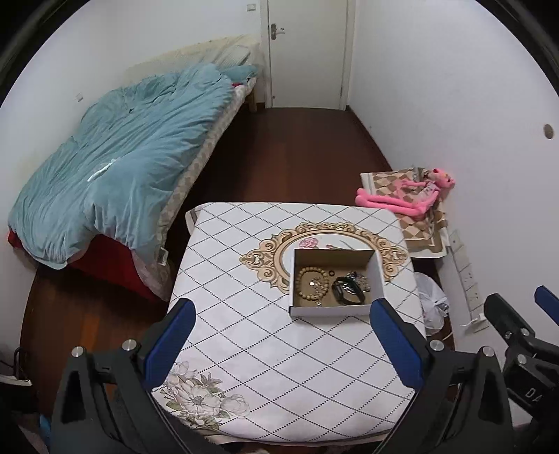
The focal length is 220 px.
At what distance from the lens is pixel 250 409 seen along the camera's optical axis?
30.0cm

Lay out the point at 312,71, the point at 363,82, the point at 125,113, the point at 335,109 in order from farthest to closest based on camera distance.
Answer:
the point at 335,109 → the point at 312,71 → the point at 363,82 → the point at 125,113

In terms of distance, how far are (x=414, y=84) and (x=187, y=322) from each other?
1434 mm

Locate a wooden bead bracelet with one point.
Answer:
[312,284]

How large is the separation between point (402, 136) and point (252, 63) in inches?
63.34

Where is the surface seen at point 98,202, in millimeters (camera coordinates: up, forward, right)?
(93, 413, -487)

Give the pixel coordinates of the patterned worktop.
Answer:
(245, 349)

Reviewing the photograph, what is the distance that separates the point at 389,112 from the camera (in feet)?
3.974

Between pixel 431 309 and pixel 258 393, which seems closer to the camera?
pixel 258 393

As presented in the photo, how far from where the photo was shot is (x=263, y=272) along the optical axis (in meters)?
0.477

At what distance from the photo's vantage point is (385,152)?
1.398m

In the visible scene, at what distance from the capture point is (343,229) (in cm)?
54.7

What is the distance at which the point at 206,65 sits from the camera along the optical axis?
4.194ft

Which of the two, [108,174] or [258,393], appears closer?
[258,393]

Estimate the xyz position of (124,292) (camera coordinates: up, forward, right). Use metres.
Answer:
(-0.290, 0.884, -0.821)

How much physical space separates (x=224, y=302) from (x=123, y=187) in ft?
1.367

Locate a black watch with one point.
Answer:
(347, 292)

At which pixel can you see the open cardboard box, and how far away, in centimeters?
[334,279], 46.1 centimeters

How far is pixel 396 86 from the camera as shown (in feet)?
3.341

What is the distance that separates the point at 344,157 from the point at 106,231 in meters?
1.598

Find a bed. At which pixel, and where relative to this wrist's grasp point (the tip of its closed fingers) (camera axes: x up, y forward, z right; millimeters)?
(115, 168), offset (239, 340, -488)

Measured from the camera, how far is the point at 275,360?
1.186 ft
